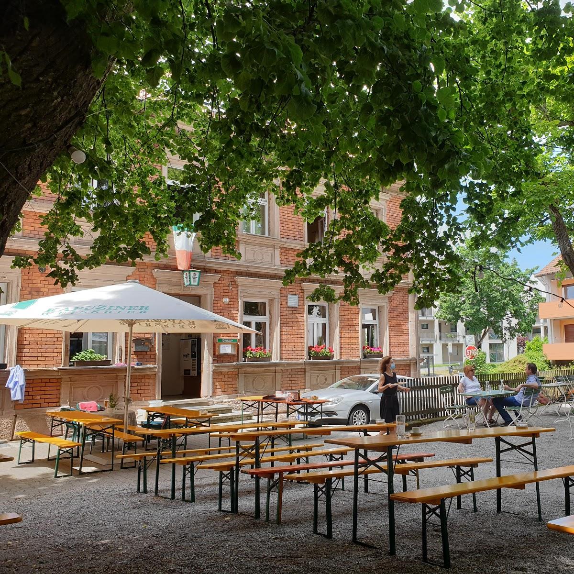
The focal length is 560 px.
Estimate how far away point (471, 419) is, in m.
6.56
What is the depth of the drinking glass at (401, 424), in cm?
577.0
